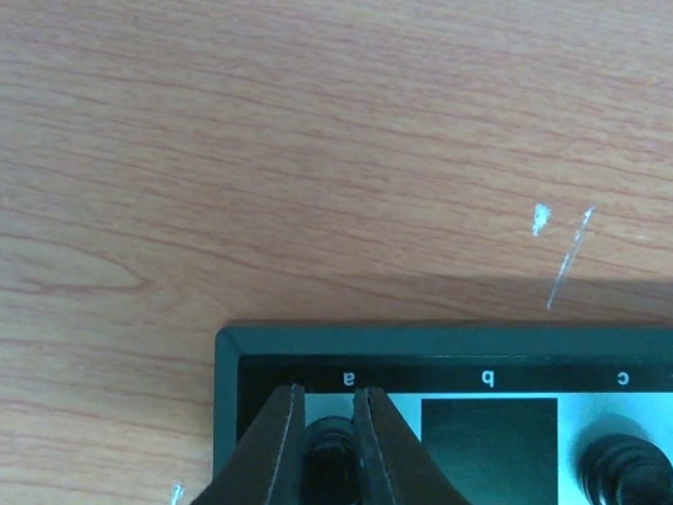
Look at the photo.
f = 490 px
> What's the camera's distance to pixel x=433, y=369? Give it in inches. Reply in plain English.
The depth of pixel x=433, y=369 is 4 in.
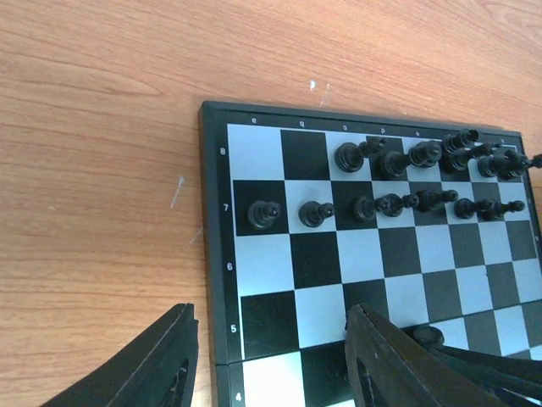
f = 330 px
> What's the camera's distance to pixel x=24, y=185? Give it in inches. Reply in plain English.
The depth of pixel x=24, y=185 is 6 in.
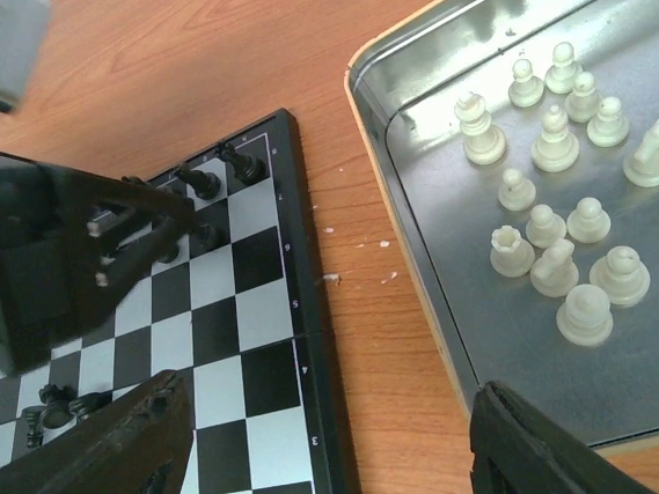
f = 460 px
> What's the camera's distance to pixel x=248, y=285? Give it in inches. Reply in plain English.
The depth of pixel x=248, y=285 is 10 in.
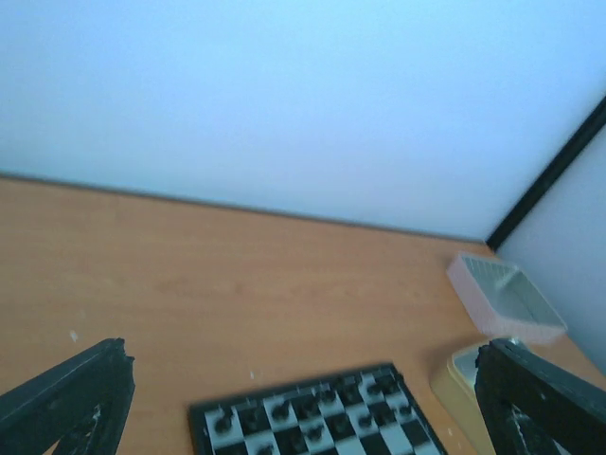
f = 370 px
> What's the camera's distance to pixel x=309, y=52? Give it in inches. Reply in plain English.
The depth of pixel x=309, y=52 is 23 in.
